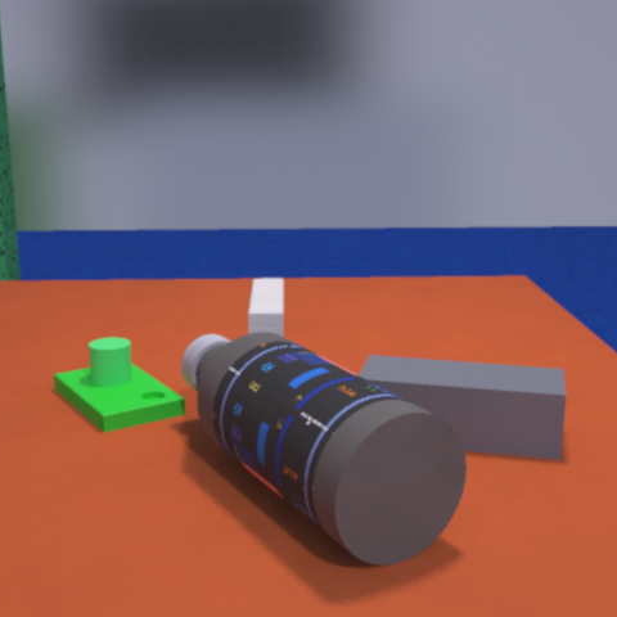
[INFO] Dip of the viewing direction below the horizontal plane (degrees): 15
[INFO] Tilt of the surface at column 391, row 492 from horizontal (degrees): 90
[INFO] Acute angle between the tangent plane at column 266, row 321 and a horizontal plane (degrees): 90
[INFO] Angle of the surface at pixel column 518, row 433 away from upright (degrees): 0
